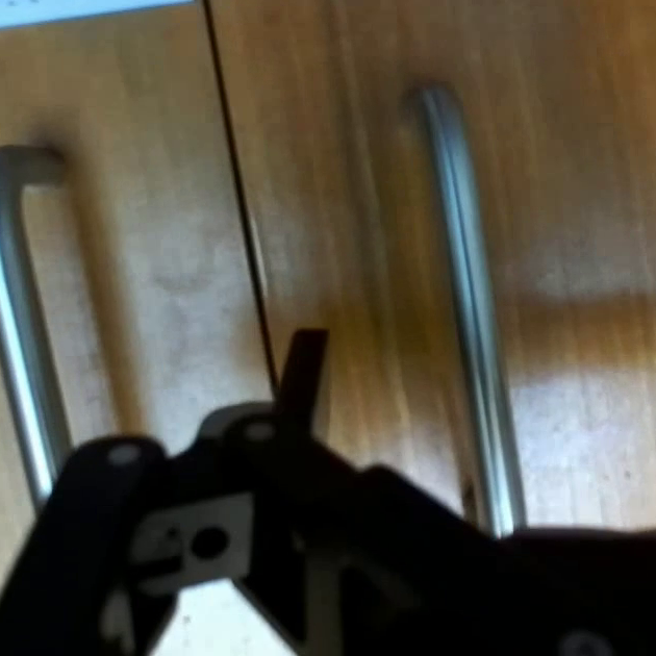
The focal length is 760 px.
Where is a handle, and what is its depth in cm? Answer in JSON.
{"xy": [15, 168], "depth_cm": 15.7}
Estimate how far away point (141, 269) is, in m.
0.182
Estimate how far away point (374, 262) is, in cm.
17.9
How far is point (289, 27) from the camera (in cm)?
17.5
